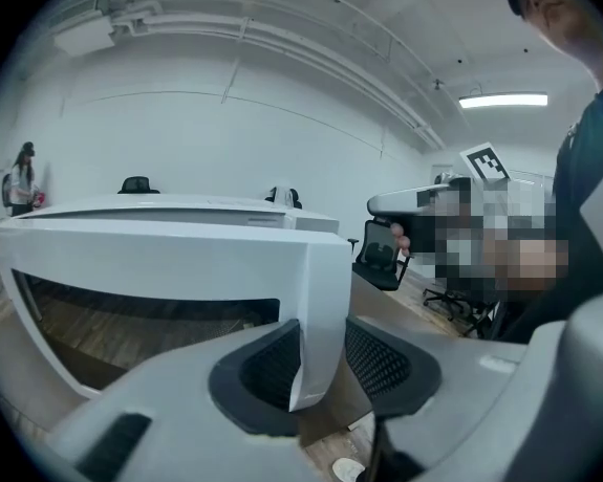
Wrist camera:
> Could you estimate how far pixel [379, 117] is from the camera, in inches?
85.0 inches from the camera.
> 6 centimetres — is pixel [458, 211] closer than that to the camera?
no
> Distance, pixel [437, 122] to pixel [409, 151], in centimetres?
~87.3 centimetres
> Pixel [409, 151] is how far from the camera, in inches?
It's roughly 102.8 inches from the lens.
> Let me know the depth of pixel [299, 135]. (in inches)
73.1 inches, roughly.
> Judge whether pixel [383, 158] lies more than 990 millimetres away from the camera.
yes
